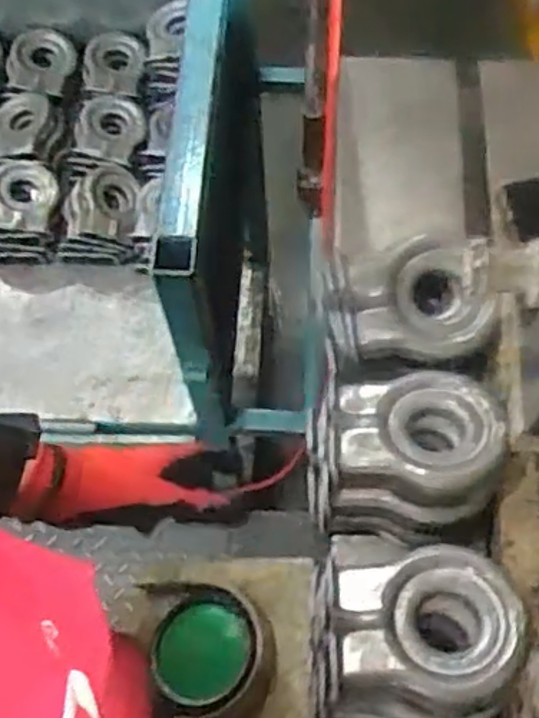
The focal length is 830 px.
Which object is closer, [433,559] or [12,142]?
[433,559]

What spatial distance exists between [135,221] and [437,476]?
72.5 centimetres

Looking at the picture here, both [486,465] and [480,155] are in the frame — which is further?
[480,155]

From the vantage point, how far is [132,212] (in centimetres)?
116.1

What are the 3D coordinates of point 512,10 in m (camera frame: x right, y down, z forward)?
(0.669, -0.959, 2.246)

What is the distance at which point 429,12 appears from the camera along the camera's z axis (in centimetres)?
221.6

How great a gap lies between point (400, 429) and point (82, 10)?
1.10 m

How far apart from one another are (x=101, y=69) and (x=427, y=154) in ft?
2.15

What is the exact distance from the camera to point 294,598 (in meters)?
0.60

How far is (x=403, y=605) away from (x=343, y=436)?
114mm

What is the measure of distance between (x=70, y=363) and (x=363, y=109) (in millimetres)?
554

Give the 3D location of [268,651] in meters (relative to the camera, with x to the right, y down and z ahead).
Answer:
(0.000, 0.206, 0.591)

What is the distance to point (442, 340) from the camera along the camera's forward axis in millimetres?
602

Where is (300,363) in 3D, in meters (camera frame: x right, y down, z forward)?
(0.073, 0.010, 1.946)

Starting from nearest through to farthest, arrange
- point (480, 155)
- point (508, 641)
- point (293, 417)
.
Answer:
1. point (508, 641)
2. point (480, 155)
3. point (293, 417)

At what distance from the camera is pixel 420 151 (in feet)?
2.47

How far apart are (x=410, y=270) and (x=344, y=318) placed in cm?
6.2

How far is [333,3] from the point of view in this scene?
75.9 cm

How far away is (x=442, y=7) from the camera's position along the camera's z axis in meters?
2.24

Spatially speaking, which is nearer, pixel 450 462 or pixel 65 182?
pixel 450 462

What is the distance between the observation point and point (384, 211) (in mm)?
743

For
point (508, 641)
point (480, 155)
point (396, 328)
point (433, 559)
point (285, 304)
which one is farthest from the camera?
point (285, 304)

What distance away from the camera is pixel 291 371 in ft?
6.42
